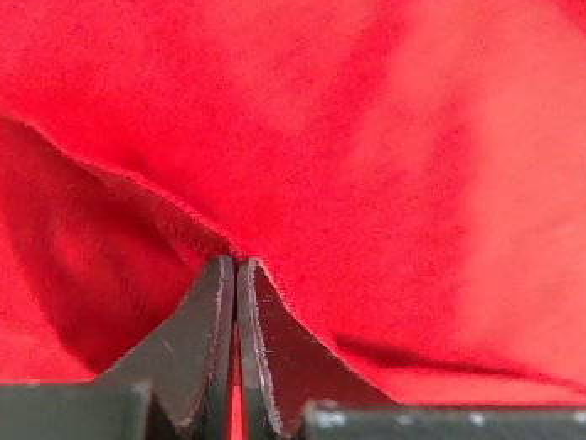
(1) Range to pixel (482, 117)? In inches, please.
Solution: The depth is 7.7 inches.
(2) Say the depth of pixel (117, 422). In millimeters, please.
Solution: Estimated at 33 millimeters.
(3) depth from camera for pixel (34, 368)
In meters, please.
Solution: Pixel (34, 368) sits about 0.213 meters away.
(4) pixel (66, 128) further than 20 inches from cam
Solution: No.
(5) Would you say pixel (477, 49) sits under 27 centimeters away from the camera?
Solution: Yes.
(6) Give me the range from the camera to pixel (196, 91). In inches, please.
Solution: 7.0 inches from the camera.
